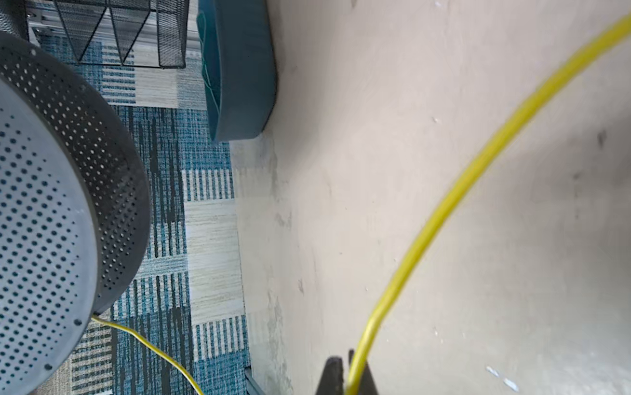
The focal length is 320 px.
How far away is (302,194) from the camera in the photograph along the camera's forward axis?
0.349m

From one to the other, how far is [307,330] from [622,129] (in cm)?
32.7

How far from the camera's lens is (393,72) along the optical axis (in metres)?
0.192

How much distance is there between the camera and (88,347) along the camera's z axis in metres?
0.667

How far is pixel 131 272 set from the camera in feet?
0.797

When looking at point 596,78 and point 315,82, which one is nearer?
point 596,78

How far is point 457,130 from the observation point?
0.492 ft

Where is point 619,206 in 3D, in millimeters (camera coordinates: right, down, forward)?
(95, 3, 93)

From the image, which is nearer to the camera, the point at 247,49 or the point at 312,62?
the point at 312,62

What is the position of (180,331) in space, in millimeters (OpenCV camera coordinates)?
(-282, 265, 725)

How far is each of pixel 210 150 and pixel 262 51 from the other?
469mm

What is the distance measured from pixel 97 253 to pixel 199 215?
0.620m

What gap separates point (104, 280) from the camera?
238 millimetres

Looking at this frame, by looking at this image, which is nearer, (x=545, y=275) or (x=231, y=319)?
(x=545, y=275)

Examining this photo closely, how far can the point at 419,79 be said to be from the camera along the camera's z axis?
0.562ft

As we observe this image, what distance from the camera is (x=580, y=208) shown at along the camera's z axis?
0.339ft

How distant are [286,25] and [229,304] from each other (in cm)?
59.7
